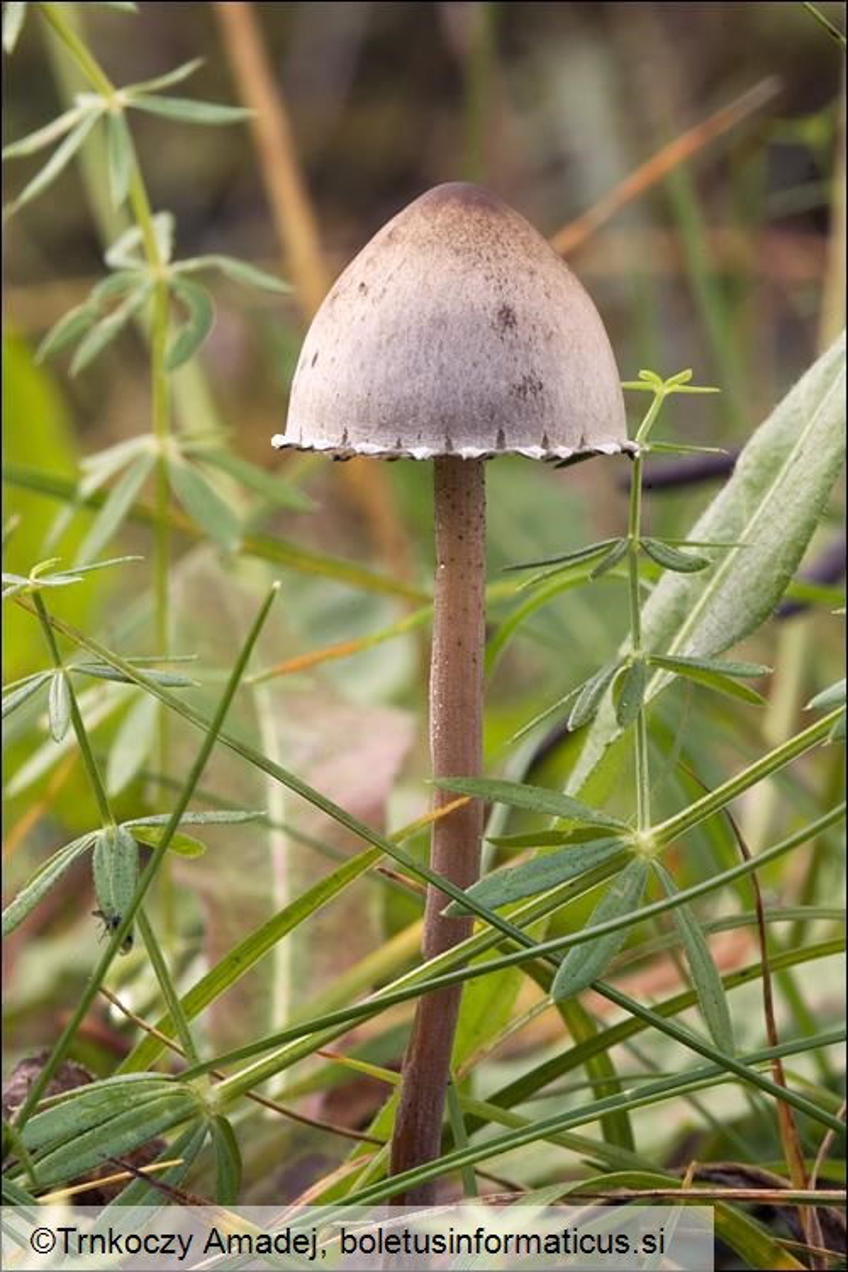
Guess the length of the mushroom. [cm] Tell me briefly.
around 8.8 cm
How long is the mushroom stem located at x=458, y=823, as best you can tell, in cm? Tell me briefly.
I make the mushroom stem located at x=458, y=823 about 6.8 cm.
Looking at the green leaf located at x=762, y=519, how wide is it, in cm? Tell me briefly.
I'd say 1.0 cm.
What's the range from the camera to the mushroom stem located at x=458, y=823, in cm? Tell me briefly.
The mushroom stem located at x=458, y=823 sits about 20.6 cm away.
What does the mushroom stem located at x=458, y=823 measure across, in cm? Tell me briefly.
0.4 cm wide.
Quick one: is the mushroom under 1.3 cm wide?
no
